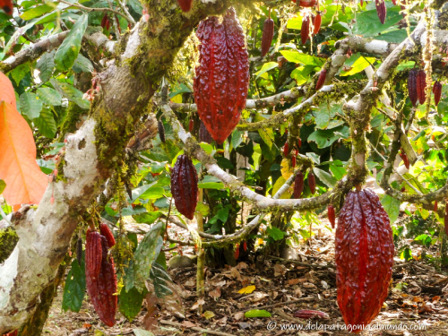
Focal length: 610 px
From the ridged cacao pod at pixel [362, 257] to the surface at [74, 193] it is 438 millimetres.
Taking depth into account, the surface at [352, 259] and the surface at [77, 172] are 430 millimetres apart.
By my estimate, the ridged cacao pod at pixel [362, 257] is 908 millimetres from the camera.
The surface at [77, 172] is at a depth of 885 millimetres.
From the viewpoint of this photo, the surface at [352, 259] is 917 millimetres away.
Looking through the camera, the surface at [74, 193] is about 892 millimetres away.
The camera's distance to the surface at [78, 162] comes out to 883 millimetres.
